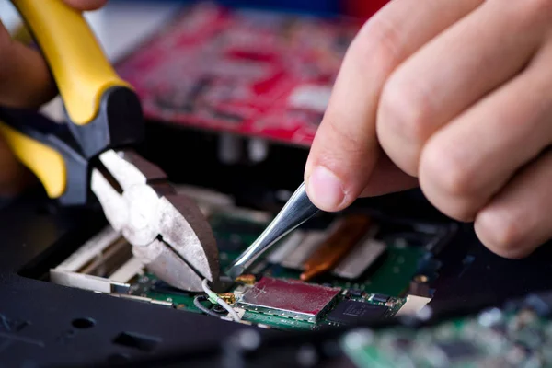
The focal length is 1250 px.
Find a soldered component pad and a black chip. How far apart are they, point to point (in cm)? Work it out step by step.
Soldered component pad: at (289, 298), depth: about 27.4 cm
Black chip: at (356, 312), depth: about 26.9 cm
Gap across the image: about 1.5 cm
Depth gap = 27.4 - 26.9 = 0.5 cm
Straight-line distance = sqrt(gap across the image^2 + depth gap^2) = sqrt(1.5^2 + 0.5^2) = 1.6 cm
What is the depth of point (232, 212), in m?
0.332
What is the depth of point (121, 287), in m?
0.284
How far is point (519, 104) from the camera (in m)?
0.246
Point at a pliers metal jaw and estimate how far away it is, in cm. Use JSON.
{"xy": [155, 220], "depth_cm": 28.1}
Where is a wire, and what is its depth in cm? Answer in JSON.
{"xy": [219, 301], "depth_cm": 26.9}
